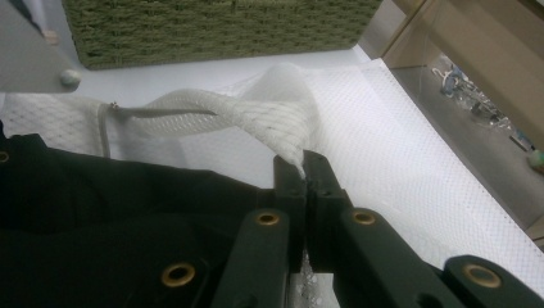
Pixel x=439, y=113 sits 160.4 cm from the camera.
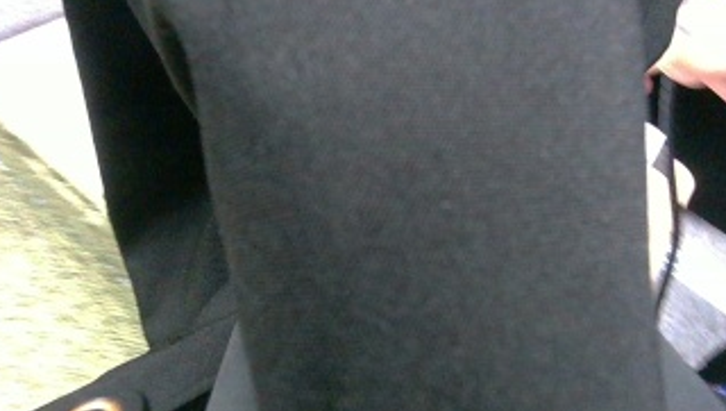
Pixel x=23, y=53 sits 43.6 cm from the camera.
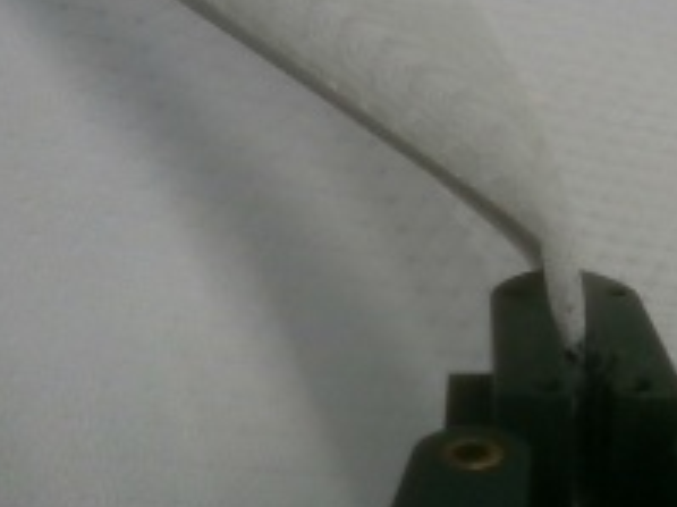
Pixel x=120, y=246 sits 15.0 cm from the camera.
